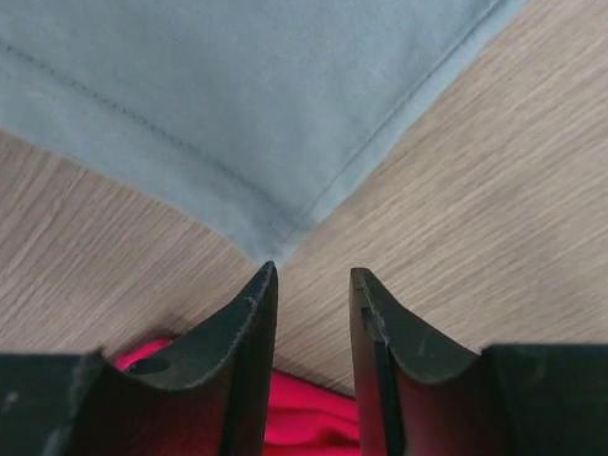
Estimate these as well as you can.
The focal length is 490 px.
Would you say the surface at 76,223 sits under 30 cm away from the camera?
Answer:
Yes
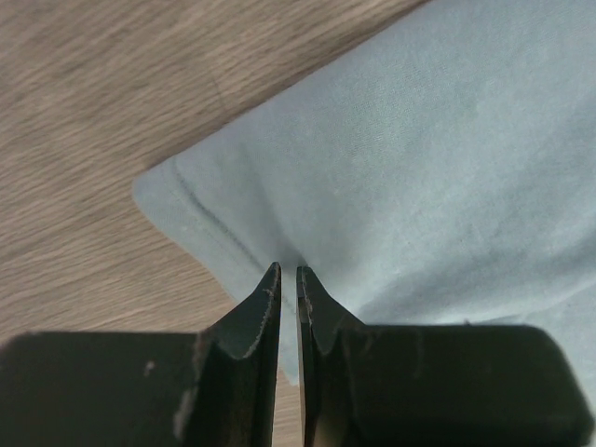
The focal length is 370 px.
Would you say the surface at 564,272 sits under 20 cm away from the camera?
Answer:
Yes
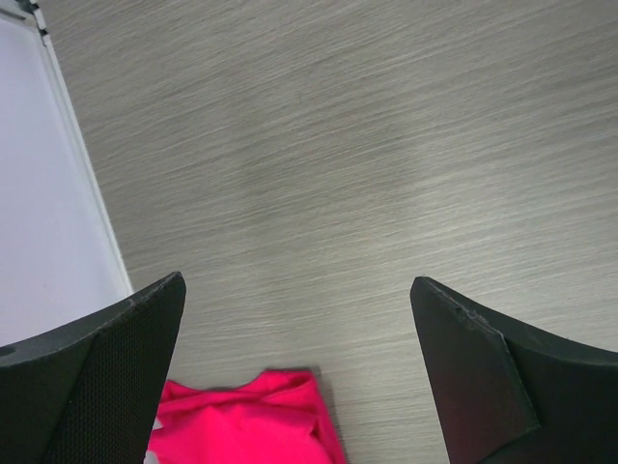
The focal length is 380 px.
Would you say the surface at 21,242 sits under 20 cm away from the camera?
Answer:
No
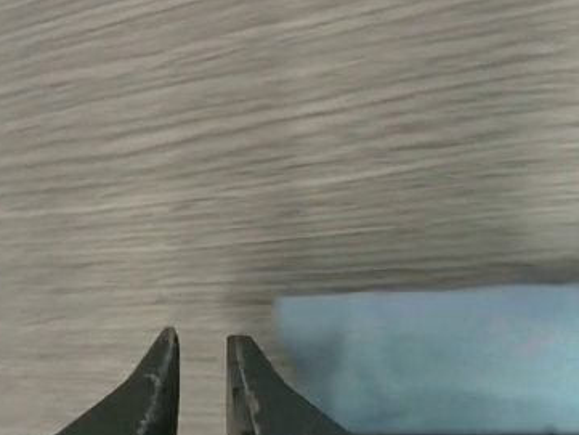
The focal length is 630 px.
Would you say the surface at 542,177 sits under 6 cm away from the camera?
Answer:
No
